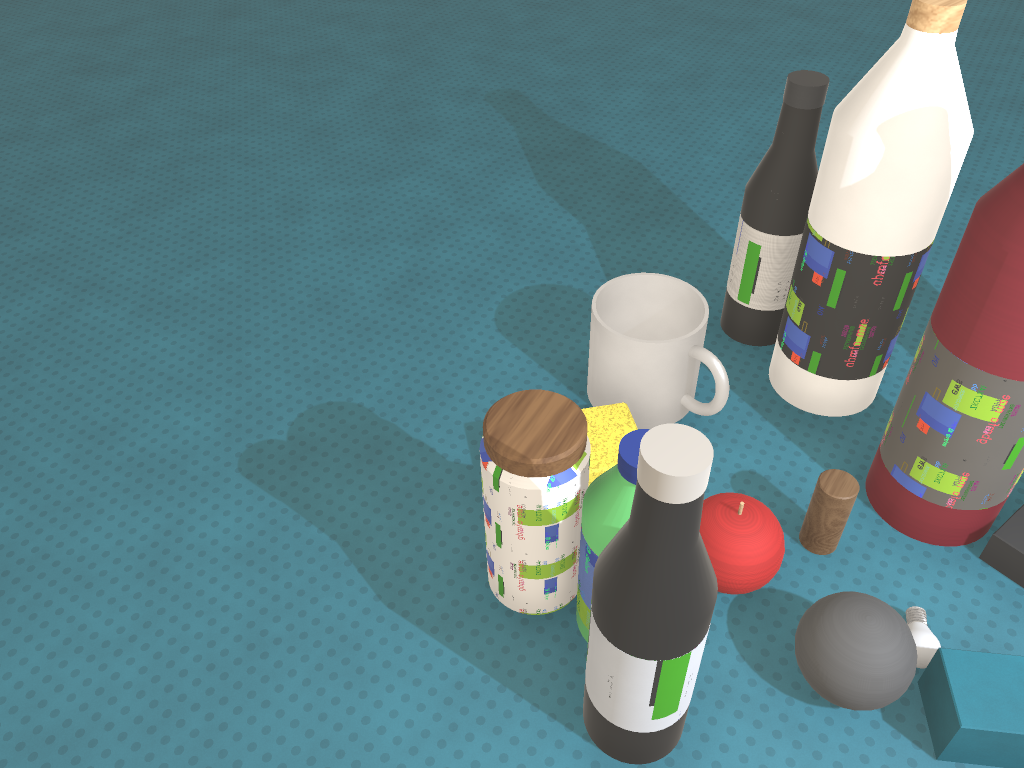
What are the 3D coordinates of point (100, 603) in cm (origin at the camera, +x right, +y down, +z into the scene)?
(-27.7, 14.8, 56.7)

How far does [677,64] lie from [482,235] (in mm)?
523

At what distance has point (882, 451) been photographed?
0.596 meters

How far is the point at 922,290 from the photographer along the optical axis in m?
0.807

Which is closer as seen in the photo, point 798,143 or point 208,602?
point 208,602

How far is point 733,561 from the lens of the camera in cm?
52.4

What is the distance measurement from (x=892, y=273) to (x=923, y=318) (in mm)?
219

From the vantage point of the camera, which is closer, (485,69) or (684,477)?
(684,477)

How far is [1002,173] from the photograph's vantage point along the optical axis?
38.16 inches

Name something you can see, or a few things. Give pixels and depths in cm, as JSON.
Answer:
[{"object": "mug", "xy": [651, 365], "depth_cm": 63.2}, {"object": "jar", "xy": [534, 498], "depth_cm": 46.8}]

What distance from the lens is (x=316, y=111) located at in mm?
1127

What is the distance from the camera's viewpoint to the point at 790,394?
691 mm

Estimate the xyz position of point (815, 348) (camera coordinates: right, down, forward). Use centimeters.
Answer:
(23.4, -2.7, 64.9)

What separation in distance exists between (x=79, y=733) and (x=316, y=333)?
38.3 centimetres

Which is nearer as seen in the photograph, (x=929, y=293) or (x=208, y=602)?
(x=208, y=602)

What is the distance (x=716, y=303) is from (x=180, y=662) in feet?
1.790

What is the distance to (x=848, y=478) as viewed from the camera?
1.819 ft

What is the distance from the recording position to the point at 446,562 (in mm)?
586
